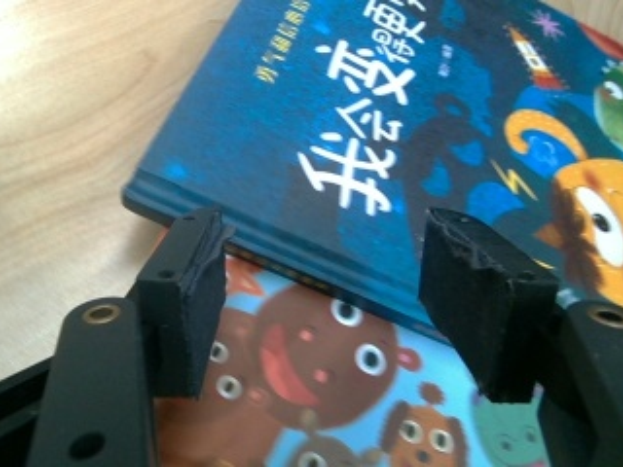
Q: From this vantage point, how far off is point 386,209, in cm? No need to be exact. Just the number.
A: 14
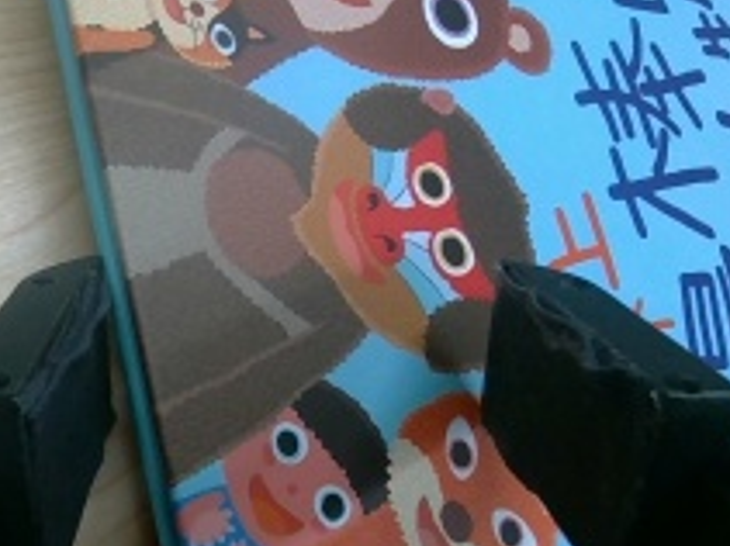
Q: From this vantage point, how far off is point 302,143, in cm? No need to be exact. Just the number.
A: 10
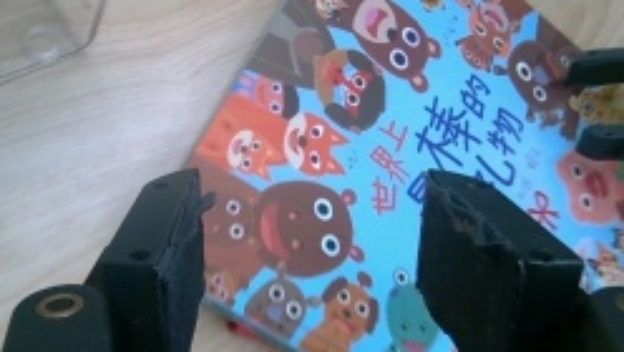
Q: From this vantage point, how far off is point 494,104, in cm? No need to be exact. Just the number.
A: 32
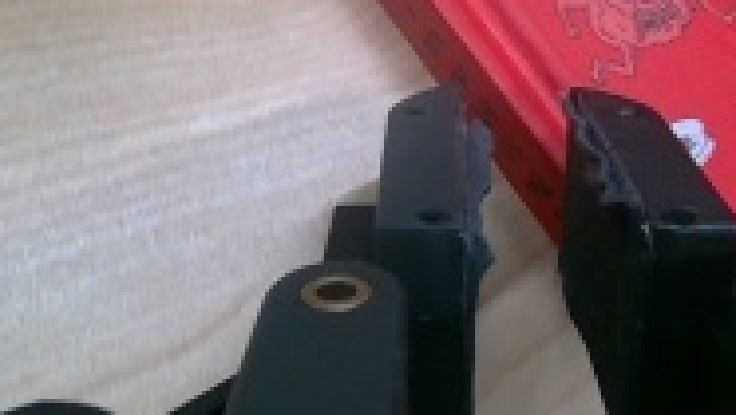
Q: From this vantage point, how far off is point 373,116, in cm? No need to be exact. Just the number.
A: 12
